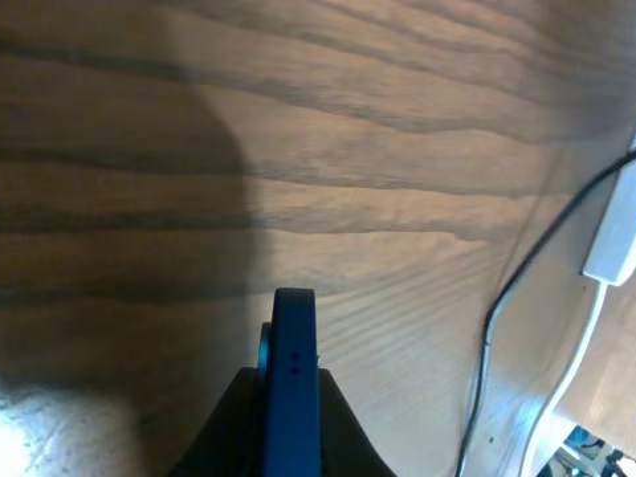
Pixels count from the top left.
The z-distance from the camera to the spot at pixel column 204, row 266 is 9.7 centimetres.
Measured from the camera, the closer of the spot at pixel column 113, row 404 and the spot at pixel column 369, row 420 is the spot at pixel column 113, row 404.
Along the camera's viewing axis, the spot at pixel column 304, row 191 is 11.1 centimetres out.
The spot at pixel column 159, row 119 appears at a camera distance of 7.8 centimetres.
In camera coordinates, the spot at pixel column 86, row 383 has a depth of 8.6 centimetres.
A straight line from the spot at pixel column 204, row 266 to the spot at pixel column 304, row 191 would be 3.2 centimetres long.
